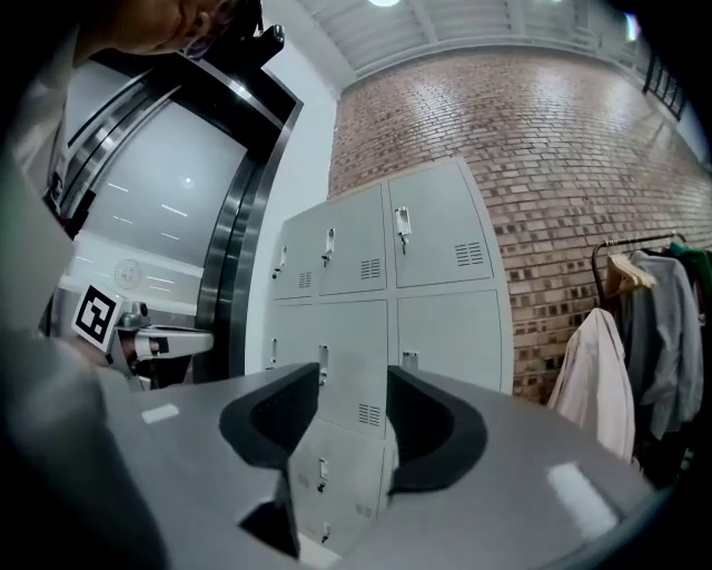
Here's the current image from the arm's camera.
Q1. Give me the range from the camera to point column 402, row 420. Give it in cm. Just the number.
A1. 7.8

